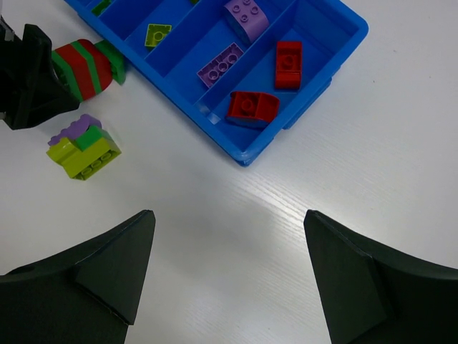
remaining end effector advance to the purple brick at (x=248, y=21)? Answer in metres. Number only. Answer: 0.285
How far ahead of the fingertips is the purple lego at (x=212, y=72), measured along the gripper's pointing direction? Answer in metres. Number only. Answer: 0.252
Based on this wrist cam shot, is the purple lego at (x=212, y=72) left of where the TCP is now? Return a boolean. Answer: True
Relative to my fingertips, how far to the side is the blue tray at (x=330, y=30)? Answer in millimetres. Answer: 118 to the right
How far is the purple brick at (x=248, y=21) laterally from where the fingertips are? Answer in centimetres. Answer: 2.3 to the right
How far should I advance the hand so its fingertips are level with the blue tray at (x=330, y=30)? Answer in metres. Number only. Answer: 0.262
